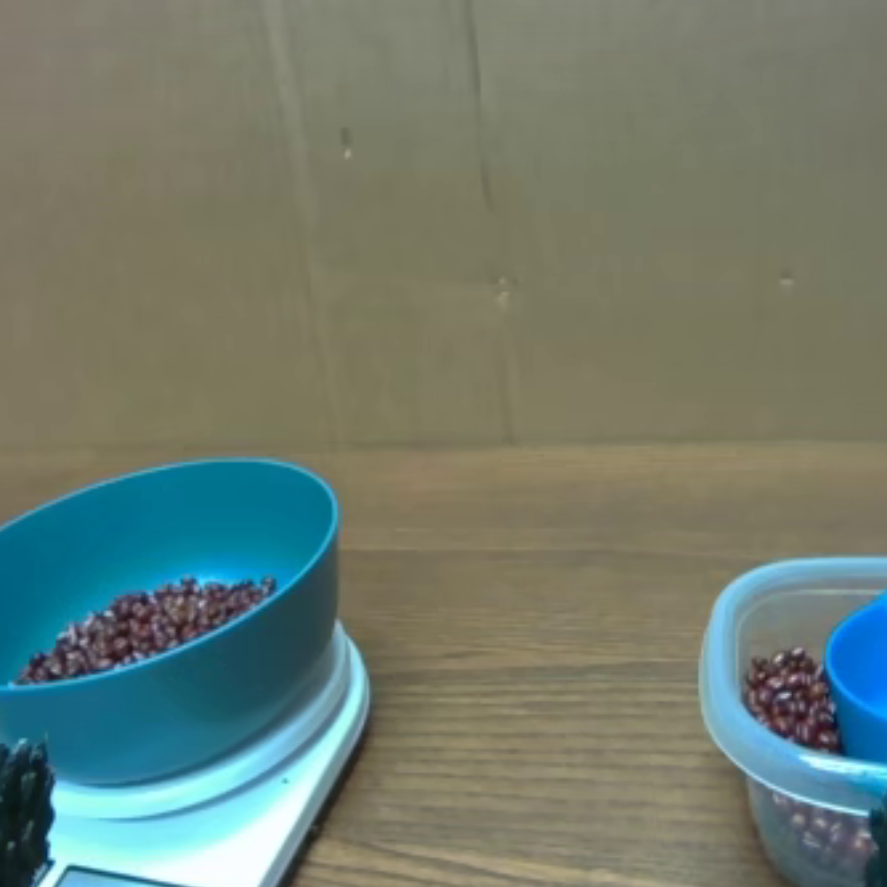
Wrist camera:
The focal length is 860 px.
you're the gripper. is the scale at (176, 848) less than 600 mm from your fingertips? yes
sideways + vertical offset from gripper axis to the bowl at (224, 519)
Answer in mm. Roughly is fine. To line the gripper up with the bowl at (224, 519) in its own frame, it should move 124 mm to the left and 123 mm down.
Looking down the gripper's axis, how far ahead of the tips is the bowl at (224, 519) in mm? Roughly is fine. About 301 mm, forward only.
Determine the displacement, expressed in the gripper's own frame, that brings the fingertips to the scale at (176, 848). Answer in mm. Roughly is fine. Move 107 mm to the left, 179 mm down and 151 mm forward.
